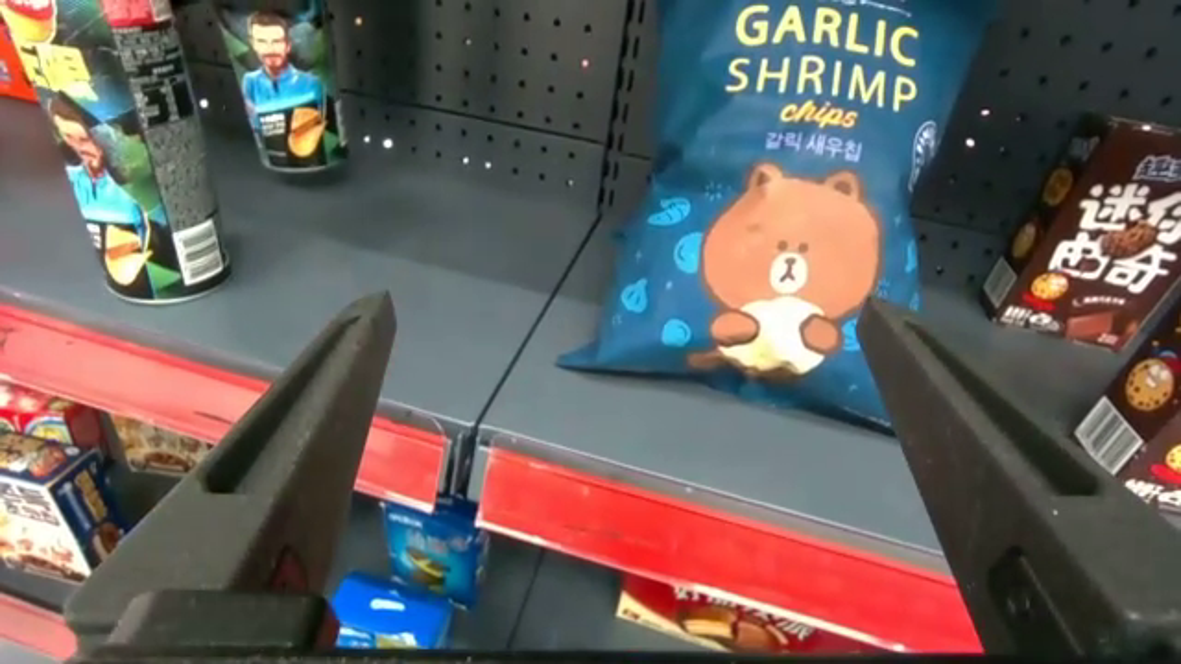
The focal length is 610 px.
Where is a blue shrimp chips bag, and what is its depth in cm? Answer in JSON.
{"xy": [809, 83], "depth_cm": 27.8}
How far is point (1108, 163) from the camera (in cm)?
38.1
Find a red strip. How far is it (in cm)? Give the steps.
Pixel: (654, 535)
Endpoints: (724, 589), (744, 518)
Size in the image = √((744 − 724)² + (589 − 518)²) = 74 px
Physical size ≈ 3.5 cm
Distance = focal length × physical size / size in the image = 610 × 3.5 / 74 = 28.9 cm
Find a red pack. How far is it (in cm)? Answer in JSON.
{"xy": [715, 624], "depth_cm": 60.9}
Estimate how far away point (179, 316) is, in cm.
33.7
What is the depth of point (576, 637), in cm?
62.3
